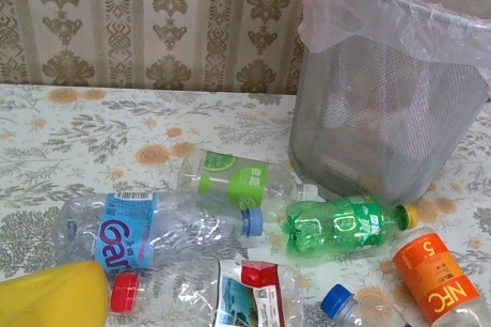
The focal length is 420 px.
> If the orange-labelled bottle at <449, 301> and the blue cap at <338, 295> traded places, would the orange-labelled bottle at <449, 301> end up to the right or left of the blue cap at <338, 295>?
left
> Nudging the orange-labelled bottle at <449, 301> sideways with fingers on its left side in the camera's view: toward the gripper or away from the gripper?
away from the gripper
